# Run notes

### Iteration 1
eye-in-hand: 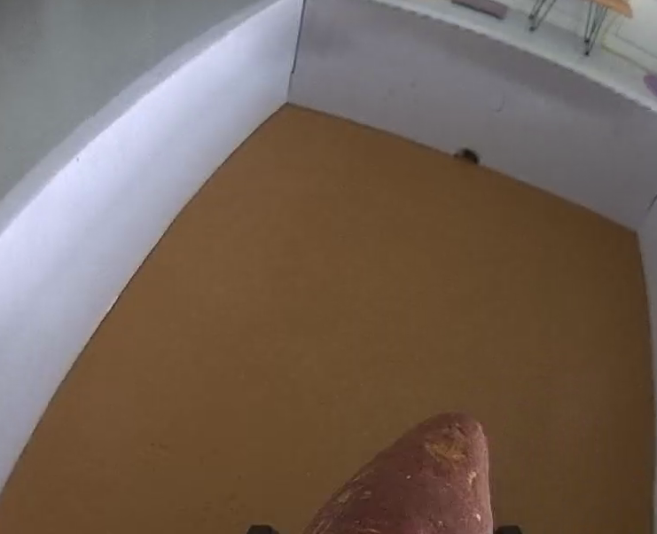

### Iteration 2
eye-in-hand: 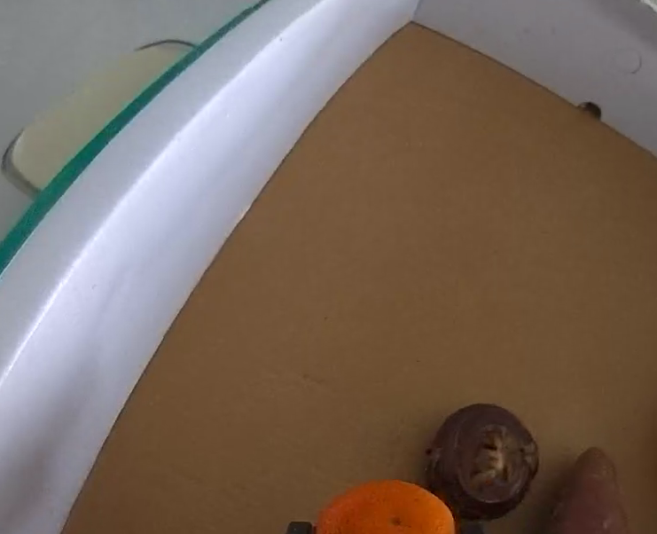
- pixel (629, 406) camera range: 8.9 inches
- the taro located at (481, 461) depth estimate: 6.7 inches
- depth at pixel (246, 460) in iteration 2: 7.1 inches
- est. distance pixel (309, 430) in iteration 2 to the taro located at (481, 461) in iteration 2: 2.4 inches
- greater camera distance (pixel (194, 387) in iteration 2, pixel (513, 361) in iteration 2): Pixel (513, 361) in iteration 2
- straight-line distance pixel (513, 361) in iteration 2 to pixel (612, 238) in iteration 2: 4.7 inches
